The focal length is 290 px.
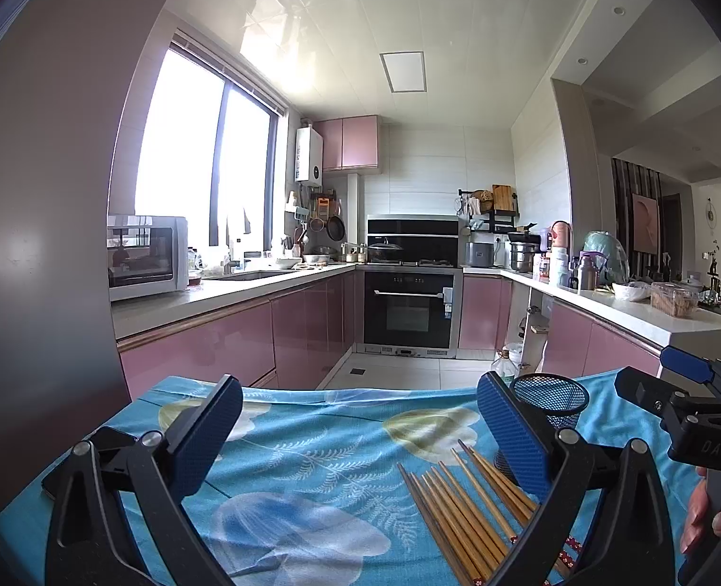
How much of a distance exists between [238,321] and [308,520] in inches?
33.29

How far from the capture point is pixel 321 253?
2.947 m

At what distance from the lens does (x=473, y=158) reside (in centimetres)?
262.2

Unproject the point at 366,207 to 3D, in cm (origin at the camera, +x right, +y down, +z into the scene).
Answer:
(6.5, -88.9, 296.7)

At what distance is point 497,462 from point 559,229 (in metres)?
1.731

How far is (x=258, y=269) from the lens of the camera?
5.915 ft

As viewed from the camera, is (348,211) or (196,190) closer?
(196,190)

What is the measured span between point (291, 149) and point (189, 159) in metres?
1.193

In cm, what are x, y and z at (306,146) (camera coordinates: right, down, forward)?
(-49.2, -134.6, 242.0)

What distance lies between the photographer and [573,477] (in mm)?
47

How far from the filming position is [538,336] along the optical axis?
1531mm

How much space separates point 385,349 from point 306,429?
2.278m

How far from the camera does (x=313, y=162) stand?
2544 millimetres

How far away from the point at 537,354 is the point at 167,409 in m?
1.847

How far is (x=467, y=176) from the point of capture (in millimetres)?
2674

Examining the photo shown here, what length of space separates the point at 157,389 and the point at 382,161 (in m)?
2.958

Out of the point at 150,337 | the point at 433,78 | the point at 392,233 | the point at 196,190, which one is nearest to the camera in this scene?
the point at 150,337

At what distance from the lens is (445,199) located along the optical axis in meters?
2.765

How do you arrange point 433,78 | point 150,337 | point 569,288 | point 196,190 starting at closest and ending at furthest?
point 150,337
point 569,288
point 196,190
point 433,78

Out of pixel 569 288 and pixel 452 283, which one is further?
pixel 452 283

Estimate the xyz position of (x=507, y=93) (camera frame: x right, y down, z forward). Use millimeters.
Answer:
(1216, -1646, 1764)

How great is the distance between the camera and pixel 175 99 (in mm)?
1127
